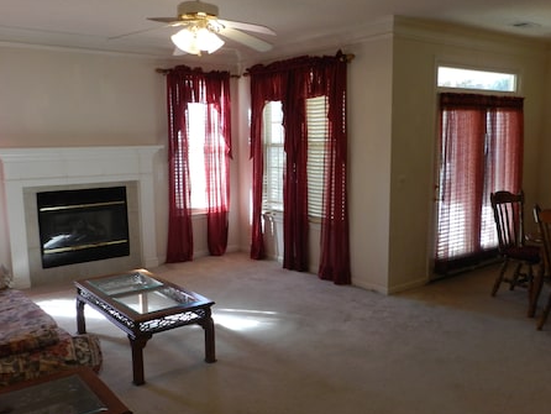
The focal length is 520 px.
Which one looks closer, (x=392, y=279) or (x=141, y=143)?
(x=392, y=279)

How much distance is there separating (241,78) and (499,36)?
116 inches

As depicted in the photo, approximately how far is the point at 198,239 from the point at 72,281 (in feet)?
5.15

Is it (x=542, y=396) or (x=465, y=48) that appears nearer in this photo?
(x=542, y=396)

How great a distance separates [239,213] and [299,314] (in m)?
2.65

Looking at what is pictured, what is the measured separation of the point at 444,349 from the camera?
3697mm

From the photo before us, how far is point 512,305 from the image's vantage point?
4557 millimetres

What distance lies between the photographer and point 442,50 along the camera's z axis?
16.5ft

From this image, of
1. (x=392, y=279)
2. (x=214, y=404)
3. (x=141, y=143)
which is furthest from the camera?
(x=141, y=143)

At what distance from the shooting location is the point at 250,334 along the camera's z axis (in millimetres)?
4018

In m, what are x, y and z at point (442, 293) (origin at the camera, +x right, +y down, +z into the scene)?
(1.59, 0.82, 4.94)

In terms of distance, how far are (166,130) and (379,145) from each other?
8.54ft

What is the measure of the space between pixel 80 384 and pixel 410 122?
12.1ft

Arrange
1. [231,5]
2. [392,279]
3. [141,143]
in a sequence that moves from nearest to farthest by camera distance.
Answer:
1. [231,5]
2. [392,279]
3. [141,143]

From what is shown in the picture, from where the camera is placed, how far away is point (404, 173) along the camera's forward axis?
16.1 feet

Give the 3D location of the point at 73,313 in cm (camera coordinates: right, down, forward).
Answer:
(-175, 92, 458)

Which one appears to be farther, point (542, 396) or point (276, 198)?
point (276, 198)

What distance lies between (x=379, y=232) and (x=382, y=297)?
0.60 meters

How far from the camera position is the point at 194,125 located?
20.7 feet

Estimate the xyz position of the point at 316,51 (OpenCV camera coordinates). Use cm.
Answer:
(43, -159, 538)

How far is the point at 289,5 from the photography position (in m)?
4.13

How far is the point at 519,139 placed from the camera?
5.86 metres

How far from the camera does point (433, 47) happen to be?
195 inches
